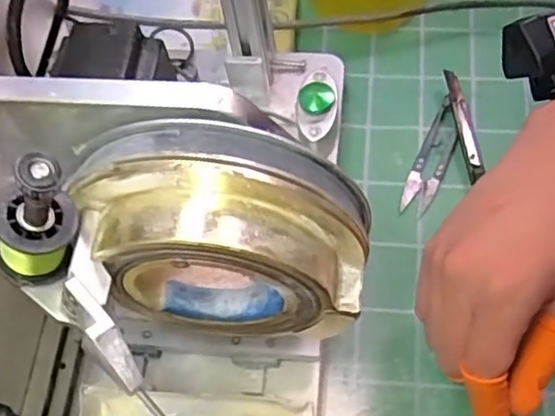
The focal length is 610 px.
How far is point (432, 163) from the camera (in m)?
0.429
